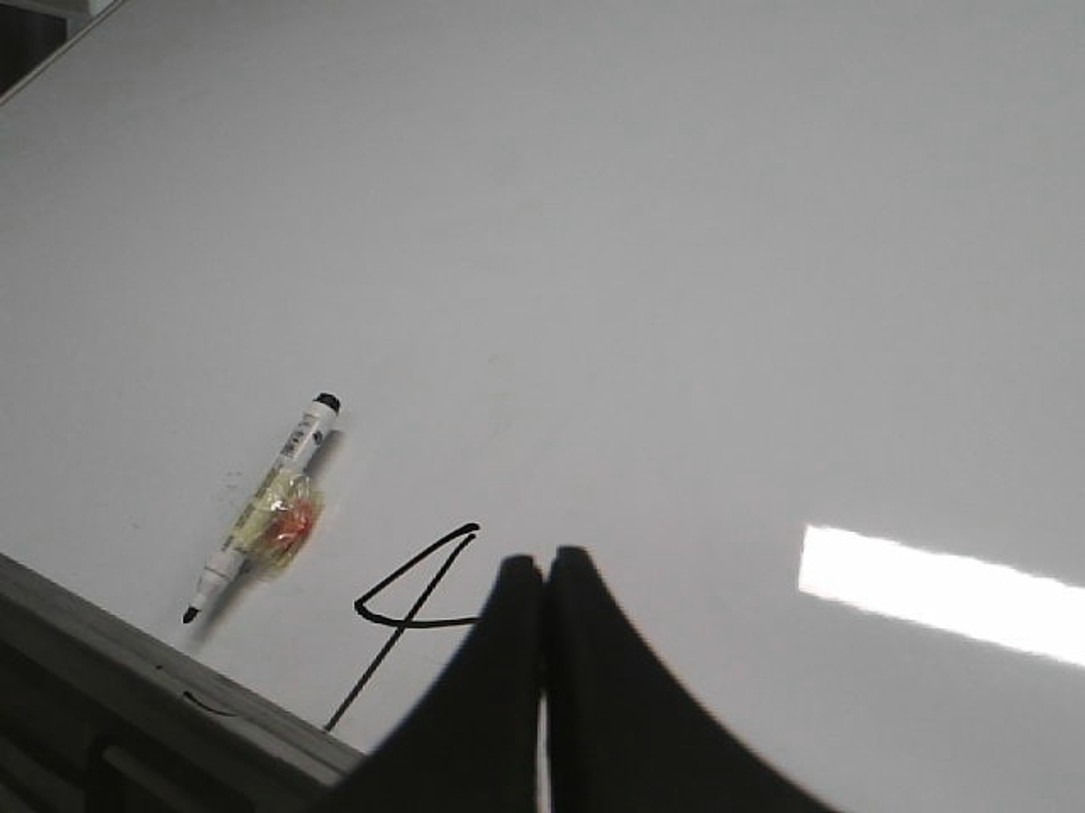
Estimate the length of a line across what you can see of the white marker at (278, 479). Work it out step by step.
True size ≈ 13.1 cm
Edge pixels: (187, 622), (333, 396)
Apparent size = √((333 - 187)² + (622 - 396)²) = 269 px
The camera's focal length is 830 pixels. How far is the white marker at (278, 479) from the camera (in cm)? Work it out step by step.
Distance = focal length · true size / apparent size = 830 · 13.1 / 269 = 40.4 cm
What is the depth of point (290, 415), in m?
0.48
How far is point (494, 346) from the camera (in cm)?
46.6
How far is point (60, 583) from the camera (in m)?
0.45
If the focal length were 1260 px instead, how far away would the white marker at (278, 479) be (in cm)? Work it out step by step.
Distance = focal length · true size / apparent size = 1260 · 13.1 / 269 = 61.4 cm
